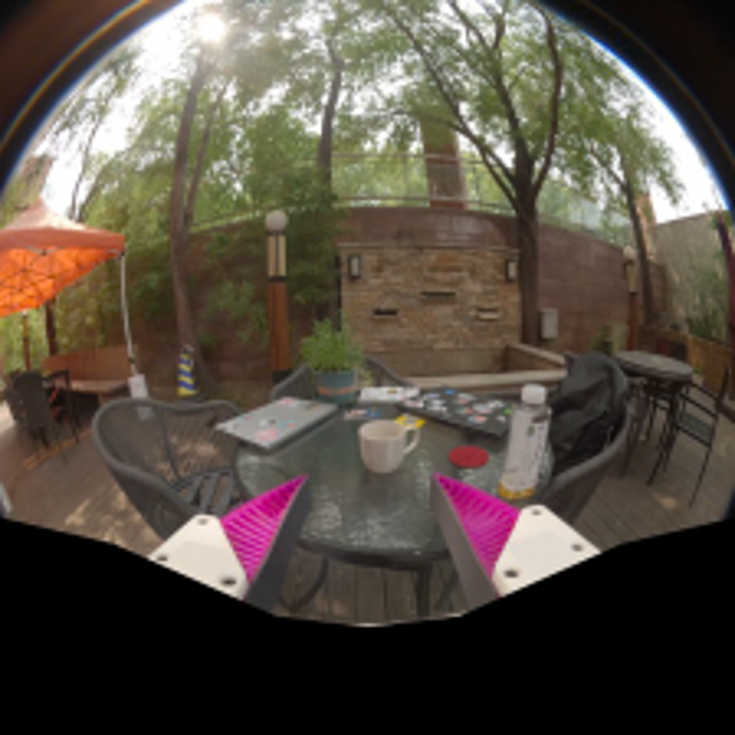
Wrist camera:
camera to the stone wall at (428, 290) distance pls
About 3.50 meters
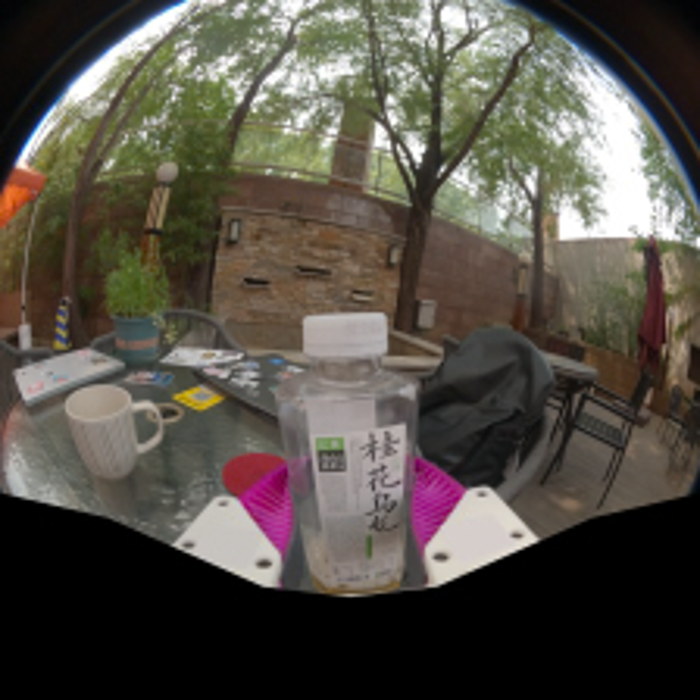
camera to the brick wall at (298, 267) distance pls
About 3.18 meters
